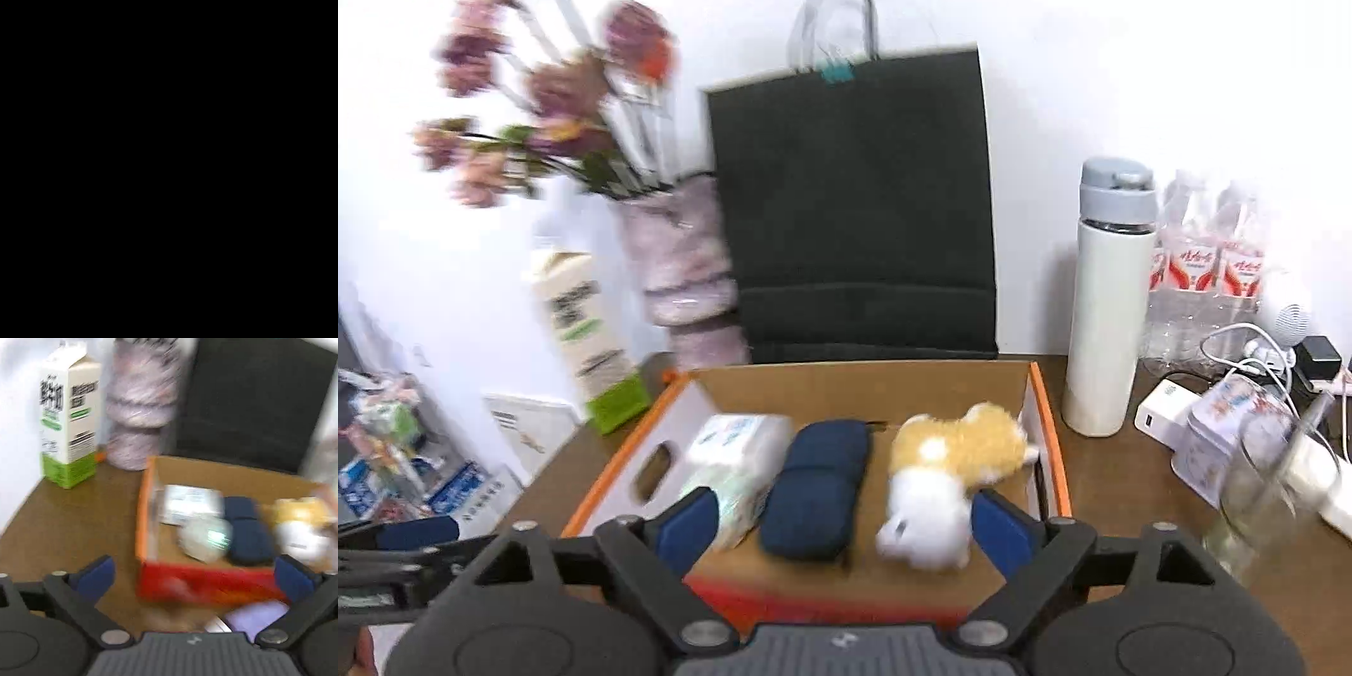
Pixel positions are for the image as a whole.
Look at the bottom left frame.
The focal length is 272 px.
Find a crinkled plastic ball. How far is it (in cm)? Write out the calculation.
Position in the image: (206, 540)
Endpoints: (179, 528), (228, 546)
Apparent size = √((228 - 179)² + (546 - 528)²) = 52 px
Actual size ≈ 6.7 cm
Distance = focal length · actual size / apparent size = 272 · 6.7 / 52 = 35.0 cm
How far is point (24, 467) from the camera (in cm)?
62.6
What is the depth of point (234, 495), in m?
0.482
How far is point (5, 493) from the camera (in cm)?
67.3
